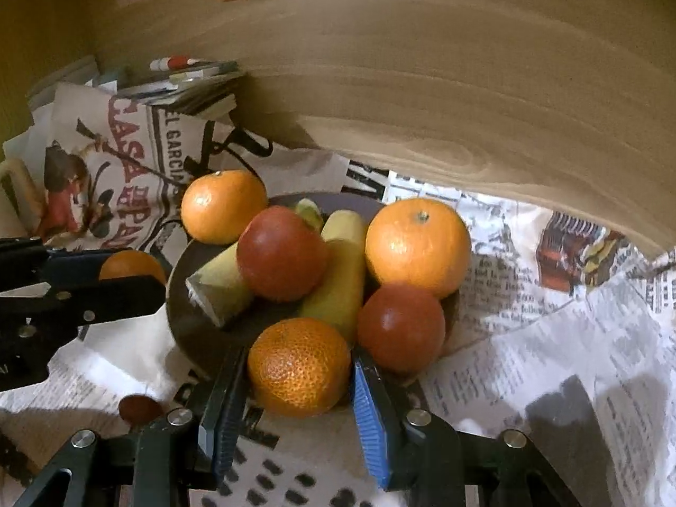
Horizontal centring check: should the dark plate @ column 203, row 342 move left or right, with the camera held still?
right
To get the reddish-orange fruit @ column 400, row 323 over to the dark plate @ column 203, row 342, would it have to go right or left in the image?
left
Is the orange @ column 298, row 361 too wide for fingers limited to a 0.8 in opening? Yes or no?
yes
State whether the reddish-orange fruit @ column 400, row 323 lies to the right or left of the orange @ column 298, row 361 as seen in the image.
right
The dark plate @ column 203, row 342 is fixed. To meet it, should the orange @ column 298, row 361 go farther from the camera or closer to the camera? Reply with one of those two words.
farther
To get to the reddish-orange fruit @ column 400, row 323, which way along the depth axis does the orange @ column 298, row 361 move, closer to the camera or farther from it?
farther
